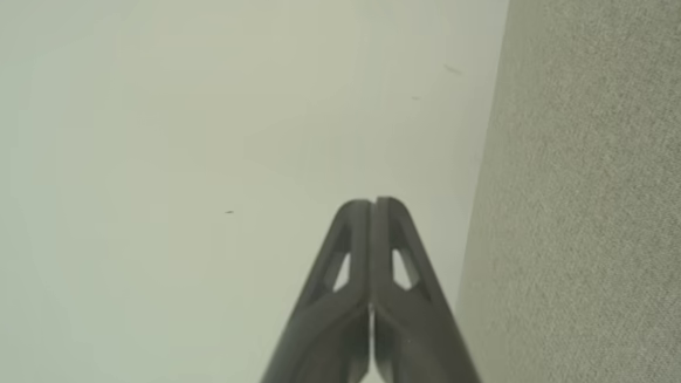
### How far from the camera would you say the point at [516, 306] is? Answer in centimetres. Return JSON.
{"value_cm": 35.9}

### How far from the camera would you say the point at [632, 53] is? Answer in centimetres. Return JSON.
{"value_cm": 22.9}

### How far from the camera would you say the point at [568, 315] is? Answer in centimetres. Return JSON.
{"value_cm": 28.4}

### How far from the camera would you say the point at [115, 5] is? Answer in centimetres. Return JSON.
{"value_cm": 50.0}

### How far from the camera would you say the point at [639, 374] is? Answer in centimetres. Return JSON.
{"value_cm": 21.5}

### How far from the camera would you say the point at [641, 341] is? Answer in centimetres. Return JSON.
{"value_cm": 21.4}

